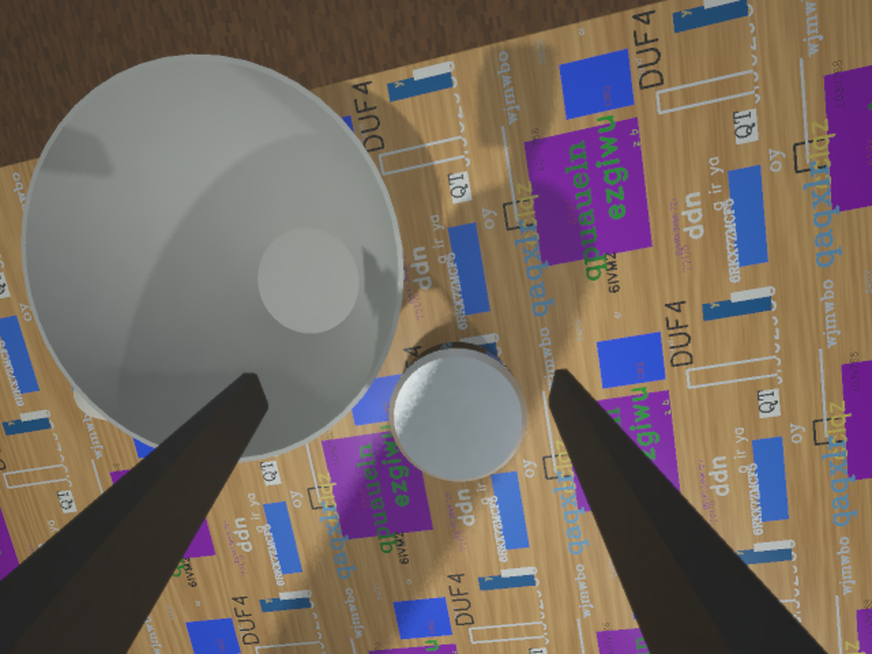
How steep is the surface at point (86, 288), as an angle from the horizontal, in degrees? 68 deg.
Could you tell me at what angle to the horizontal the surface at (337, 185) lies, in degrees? 62 deg.
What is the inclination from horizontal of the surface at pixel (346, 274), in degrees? 0 deg.
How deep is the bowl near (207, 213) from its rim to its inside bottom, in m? 0.088 meters.
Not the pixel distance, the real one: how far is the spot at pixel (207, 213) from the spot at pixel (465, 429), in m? 0.199 meters.
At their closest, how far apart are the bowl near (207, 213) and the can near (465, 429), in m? 0.031 meters.
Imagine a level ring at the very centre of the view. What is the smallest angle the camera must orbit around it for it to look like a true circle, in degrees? 7 deg.
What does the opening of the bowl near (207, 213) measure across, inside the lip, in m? 0.162 meters.
